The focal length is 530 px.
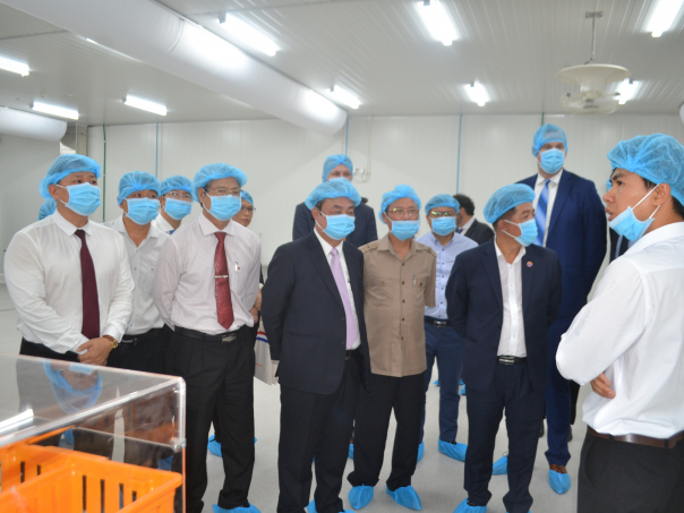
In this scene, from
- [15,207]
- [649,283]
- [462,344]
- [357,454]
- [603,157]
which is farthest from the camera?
[15,207]

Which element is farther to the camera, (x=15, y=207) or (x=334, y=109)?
(x=15, y=207)

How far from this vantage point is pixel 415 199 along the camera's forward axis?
325 cm

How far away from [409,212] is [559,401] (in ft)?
5.01

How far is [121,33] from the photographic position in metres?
5.06

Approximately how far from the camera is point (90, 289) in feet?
8.72

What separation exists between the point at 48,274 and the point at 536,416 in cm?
253

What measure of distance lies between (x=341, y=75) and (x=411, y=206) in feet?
17.4

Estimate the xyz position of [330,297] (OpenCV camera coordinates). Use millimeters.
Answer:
(-58, 199, 2586)

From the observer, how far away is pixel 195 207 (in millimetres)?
12554

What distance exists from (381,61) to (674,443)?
6494mm

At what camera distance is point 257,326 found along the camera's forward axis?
10.7 ft

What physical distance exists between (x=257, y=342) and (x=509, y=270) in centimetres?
155

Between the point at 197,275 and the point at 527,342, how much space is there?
1.71 meters

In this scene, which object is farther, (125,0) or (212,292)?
(125,0)

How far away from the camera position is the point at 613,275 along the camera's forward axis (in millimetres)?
1533

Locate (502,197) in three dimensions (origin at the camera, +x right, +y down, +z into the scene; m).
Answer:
(0.86, -0.32, 2.85)

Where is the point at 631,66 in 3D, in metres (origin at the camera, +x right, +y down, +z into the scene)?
(3.78, -2.49, 6.93)

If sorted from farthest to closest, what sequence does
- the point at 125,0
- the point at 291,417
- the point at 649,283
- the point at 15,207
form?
1. the point at 15,207
2. the point at 125,0
3. the point at 291,417
4. the point at 649,283

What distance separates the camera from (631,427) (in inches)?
60.6

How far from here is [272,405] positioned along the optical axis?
15.5ft

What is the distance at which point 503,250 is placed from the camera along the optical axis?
2.85 meters
